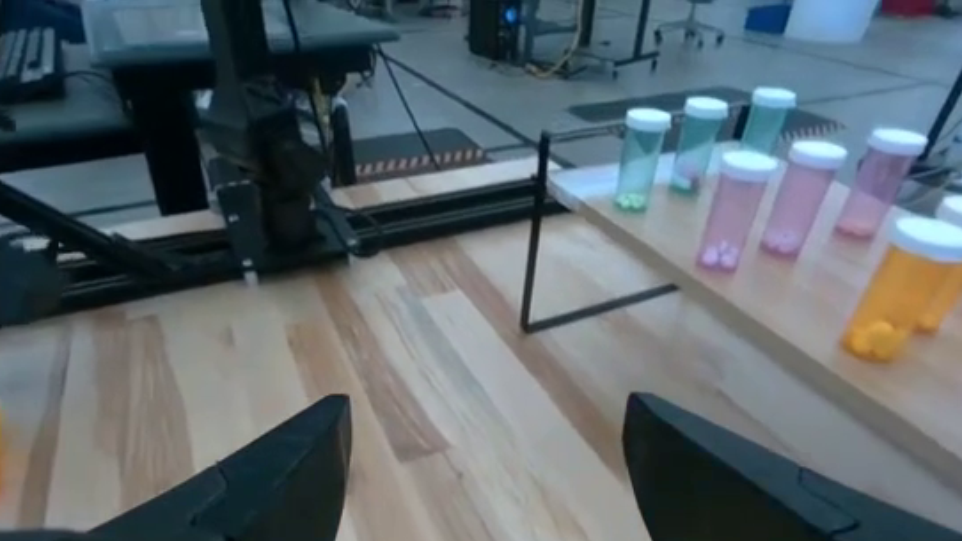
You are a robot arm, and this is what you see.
Query: Ranking the objects by how close they appear to the image's bottom edge, closest first, does the bottle at column 930, row 243 rank above the white cap at column 895, row 141?
Result: Yes.
Query: After a pan to centre the bottle at column 930, row 243 that stops halfway, on which side of centre does the bottle at column 930, row 243 remain, left or right?
Result: Right.
Query: Bucketing x into two bins where bin 0 is the left half, which does the white cap at column 895, row 141 fall in, column 1 or column 0?
Result: Column 1.
